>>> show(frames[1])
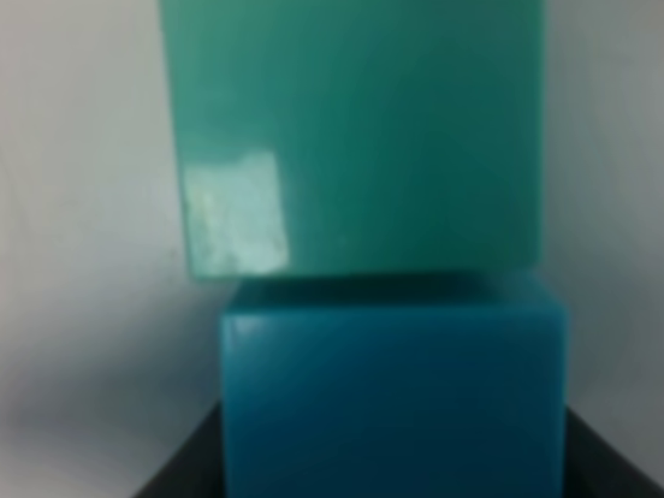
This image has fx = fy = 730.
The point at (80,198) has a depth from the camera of 114 mm.
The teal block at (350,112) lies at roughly 85 mm from the camera.
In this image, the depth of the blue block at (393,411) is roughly 91 mm.
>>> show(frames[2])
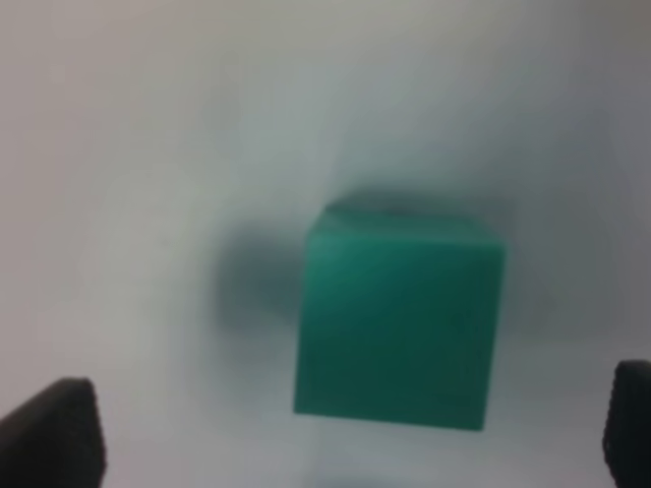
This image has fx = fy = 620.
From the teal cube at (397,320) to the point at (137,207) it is 71 mm.
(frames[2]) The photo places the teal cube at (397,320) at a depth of 122 mm.
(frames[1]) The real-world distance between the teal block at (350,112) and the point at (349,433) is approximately 39 mm.
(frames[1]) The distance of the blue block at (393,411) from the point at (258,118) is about 39 mm.
